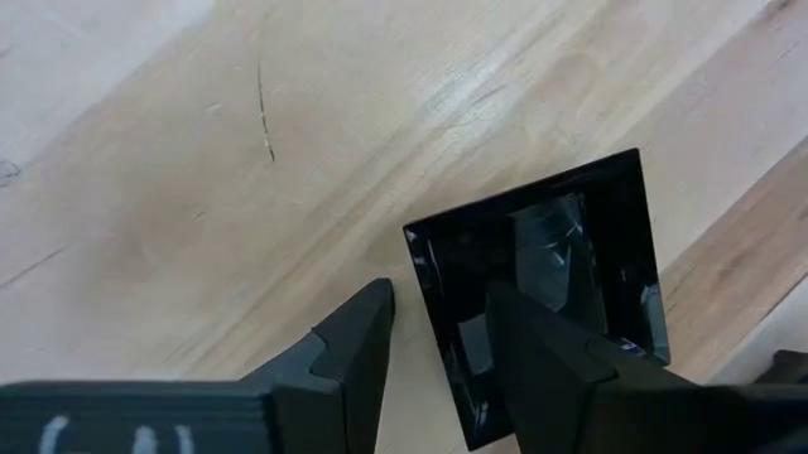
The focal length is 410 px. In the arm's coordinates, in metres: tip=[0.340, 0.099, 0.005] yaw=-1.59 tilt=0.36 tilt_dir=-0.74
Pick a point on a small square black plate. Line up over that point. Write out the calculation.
Small square black plate: at (553, 237)
Spot straight below the gripper: (444, 302)
Gap right in the picture ≈ 0.027 m
Gap up in the picture ≈ 0.018 m
Picture right, in the arm's axes = (cos(yaw), sin(yaw)) = (cos(-1.59), sin(-1.59)) = (-0.019, -1.000)
Picture up, in the arm's axes = (-sin(yaw), cos(yaw)) = (1.000, -0.019)
Move = gap right × picture right + gap up × picture up = 0.027 × (-0.019, -1.000) + 0.018 × (1.000, -0.019) = (0.017, -0.027) m
New position = tip + move = (0.340, 0.099) + (0.017, -0.027) = (0.357, 0.072) m
Distance to move = √(0.017² + (-0.027)²) = 0.032 m
Lined up before moving (within 0.02 m)? 0.032 ≥ 0.02, so no
